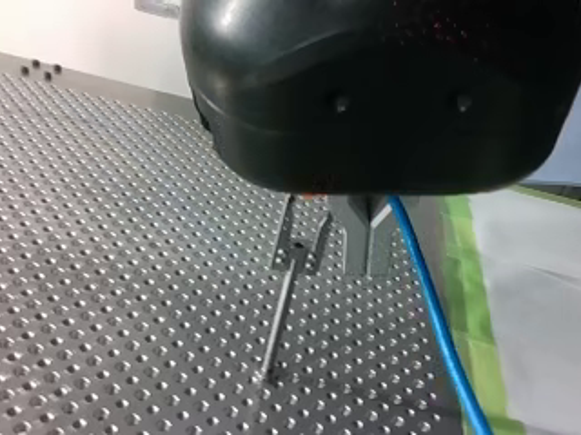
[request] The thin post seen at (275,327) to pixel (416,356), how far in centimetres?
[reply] 14.3
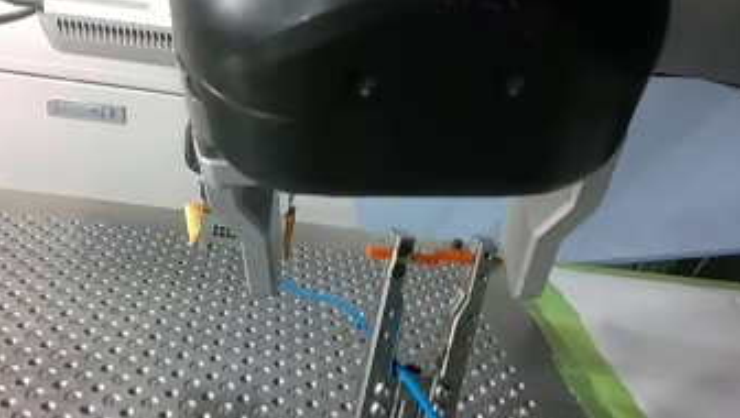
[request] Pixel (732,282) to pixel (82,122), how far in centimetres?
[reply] 93.4
